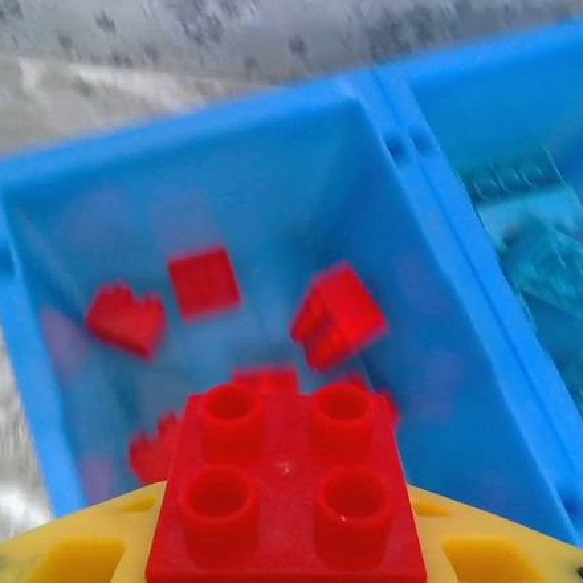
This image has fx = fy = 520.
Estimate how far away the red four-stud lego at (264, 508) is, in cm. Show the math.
Actual size ≈ 3.0 cm
Edges: (162, 508), (411, 508)
Size in pixels = 411 - 162 = 249 px
Distance = focal length * actual size / size in pixels = 520 * 3.0 / 249 = 6.3 cm
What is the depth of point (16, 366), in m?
0.15
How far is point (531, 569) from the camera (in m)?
0.06
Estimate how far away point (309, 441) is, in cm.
6.8
